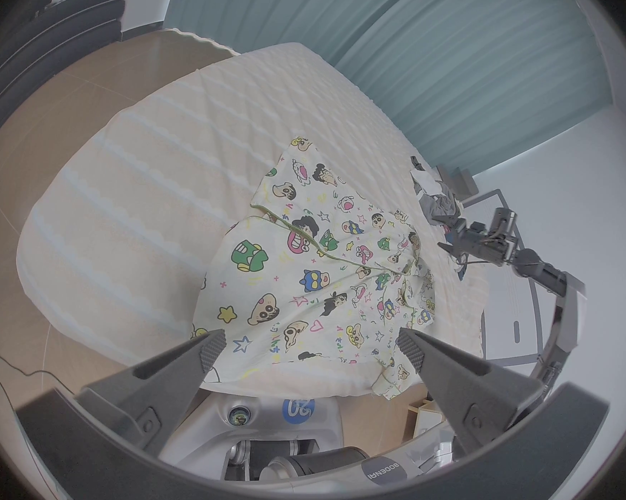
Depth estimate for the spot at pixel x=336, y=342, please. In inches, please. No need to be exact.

That's 11 in.

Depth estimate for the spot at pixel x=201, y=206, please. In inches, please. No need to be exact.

That's 9 in.

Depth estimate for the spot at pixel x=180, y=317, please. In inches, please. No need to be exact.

That's 7 in.

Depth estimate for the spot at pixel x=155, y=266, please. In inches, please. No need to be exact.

That's 7 in.

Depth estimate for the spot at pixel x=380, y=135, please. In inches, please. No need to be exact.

That's 30 in.

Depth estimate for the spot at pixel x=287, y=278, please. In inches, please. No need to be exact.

That's 11 in.

